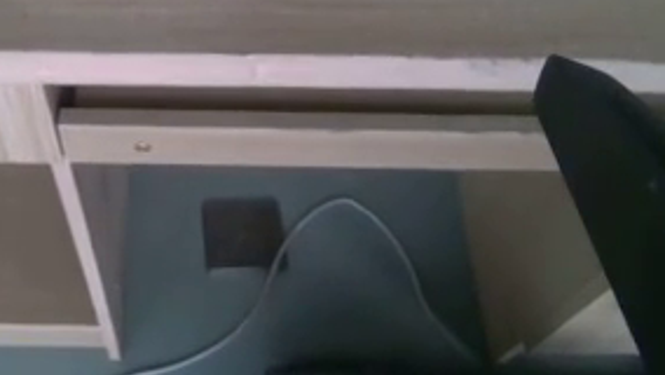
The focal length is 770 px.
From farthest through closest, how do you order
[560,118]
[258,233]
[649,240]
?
[258,233]
[560,118]
[649,240]

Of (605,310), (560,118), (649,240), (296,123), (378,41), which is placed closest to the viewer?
(649,240)

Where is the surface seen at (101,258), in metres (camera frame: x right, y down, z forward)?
(-0.229, 0.074, 0.754)

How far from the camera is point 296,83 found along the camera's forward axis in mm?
420

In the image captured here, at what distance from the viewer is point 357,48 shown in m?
0.41

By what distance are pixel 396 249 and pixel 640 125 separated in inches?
39.90

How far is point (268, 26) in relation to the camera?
41.2cm

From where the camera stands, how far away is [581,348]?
972 millimetres

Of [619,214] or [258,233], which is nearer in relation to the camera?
[619,214]

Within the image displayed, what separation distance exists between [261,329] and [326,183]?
246 mm

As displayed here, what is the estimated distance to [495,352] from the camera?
1054 millimetres

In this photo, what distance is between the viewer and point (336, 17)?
16.64 inches

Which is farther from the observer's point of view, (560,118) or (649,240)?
(560,118)

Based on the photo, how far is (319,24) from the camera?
1.375 feet

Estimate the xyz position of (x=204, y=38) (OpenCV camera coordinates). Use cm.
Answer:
(-6.7, -7.7, 40.1)

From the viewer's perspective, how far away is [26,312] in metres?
0.88

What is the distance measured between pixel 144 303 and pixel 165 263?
0.203ft

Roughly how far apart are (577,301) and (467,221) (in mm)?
299

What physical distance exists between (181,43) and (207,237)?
70.3cm

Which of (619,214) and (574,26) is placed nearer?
(619,214)

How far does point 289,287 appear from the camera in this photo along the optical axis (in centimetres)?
107.2

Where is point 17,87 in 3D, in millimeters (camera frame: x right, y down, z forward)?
(-182, -56, 424)

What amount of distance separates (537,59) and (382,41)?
7.9cm
